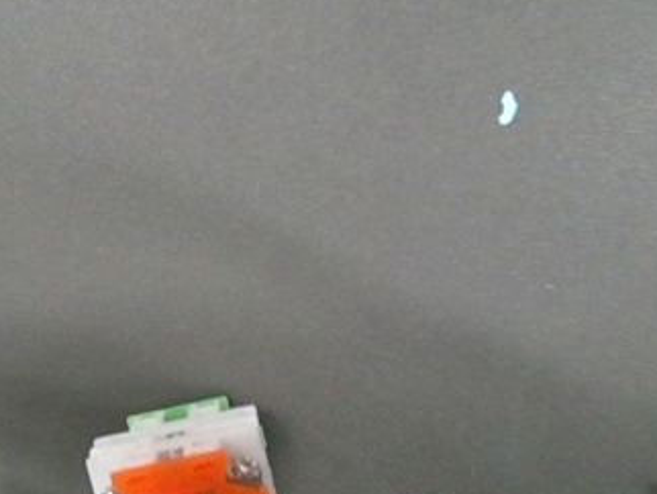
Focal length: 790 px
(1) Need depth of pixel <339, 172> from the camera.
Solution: 17.5 cm
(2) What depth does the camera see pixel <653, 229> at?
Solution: 18.7 cm
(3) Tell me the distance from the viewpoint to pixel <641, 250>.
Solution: 18.7 cm
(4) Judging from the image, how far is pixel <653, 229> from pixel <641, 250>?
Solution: 0.5 cm
